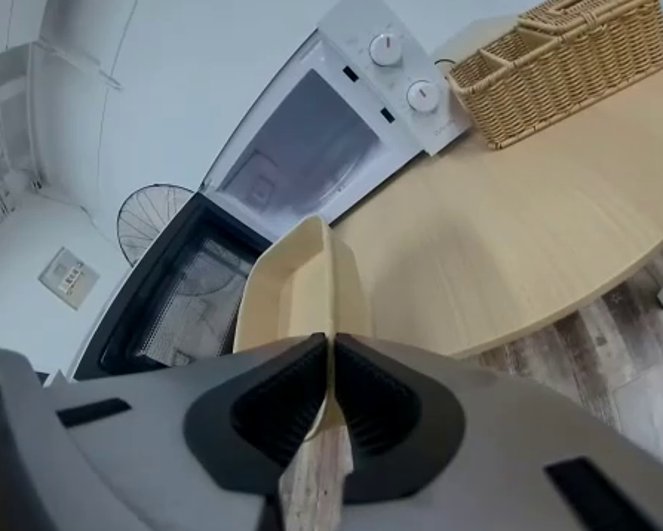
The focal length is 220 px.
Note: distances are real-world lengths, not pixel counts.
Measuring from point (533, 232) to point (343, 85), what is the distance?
0.988 feet

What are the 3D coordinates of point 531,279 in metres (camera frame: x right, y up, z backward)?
(0.165, -0.017, -0.152)

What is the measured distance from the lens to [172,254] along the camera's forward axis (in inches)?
12.66

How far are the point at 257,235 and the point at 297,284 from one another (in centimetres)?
26.7

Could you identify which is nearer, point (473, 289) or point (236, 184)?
point (473, 289)

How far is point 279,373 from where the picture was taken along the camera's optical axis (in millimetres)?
79

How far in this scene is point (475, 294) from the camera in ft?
0.617

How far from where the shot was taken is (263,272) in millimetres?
226

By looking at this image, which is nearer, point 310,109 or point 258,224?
point 310,109

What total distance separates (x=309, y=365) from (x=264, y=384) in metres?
0.029

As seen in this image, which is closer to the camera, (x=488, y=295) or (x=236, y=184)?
(x=488, y=295)

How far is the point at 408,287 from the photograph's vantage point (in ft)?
0.832

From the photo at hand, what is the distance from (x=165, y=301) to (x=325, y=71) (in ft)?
1.350

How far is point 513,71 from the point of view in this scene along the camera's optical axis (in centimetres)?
14.5

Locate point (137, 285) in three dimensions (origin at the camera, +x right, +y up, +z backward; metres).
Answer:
(-0.276, -0.038, -0.264)

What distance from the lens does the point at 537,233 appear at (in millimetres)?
160

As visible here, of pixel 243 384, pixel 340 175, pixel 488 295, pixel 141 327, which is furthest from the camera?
pixel 340 175

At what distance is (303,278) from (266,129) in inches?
10.21

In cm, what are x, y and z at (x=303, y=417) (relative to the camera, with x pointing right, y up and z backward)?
(-1.3, -7.1, -9.7)

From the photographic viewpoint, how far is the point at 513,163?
0.204 meters

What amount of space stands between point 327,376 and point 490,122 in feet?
1.023

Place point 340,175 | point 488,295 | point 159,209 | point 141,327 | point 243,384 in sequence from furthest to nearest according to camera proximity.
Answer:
point 159,209 > point 340,175 > point 141,327 > point 488,295 > point 243,384

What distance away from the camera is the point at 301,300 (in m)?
0.210
